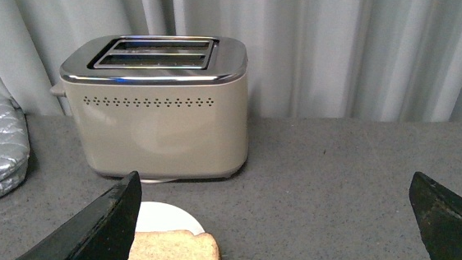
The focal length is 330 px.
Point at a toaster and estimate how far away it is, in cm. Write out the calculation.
Pixel: (158, 102)
Edge pixels: (71, 107), (247, 107)
Apparent size = 247 - 71 = 176 px
Physical size ~ 23.8 cm
Depth = focal length * physical size / apparent size = 330 * 23.8 / 176 = 44.6 cm
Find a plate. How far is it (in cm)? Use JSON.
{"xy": [156, 217], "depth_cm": 43.4}
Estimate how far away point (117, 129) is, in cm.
44.7
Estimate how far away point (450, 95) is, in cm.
63.4
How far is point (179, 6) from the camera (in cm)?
56.6
